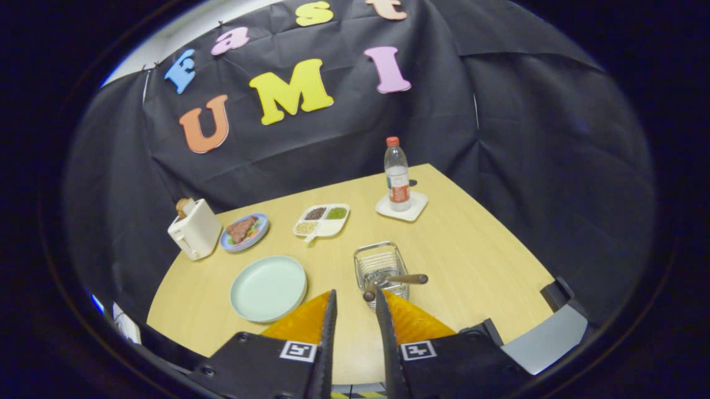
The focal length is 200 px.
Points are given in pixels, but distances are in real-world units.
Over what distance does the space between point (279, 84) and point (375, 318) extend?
1.055m

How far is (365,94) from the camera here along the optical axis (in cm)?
80.9

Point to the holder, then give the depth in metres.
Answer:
[381, 266], 0.340 metres

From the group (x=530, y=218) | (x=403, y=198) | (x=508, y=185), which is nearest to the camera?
(x=403, y=198)

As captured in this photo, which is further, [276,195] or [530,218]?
[276,195]

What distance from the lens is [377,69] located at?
749 millimetres

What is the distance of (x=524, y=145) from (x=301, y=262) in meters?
0.968

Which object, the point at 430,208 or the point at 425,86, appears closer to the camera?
the point at 430,208

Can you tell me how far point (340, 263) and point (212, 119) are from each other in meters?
1.005

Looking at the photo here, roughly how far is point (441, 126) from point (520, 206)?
1.981 feet

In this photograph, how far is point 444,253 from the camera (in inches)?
14.79

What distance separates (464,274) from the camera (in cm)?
31.0

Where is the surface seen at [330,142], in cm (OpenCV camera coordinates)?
(-11.7, -30.9, 90.6)

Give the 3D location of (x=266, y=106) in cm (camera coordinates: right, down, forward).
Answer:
(-42.8, -51.5, 78.4)

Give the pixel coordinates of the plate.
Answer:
[268,287]

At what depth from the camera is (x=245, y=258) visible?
19.94 inches

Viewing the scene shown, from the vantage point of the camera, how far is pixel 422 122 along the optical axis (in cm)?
88.2

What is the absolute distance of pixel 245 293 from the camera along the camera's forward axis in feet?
1.209

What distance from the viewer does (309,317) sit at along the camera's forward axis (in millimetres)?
95
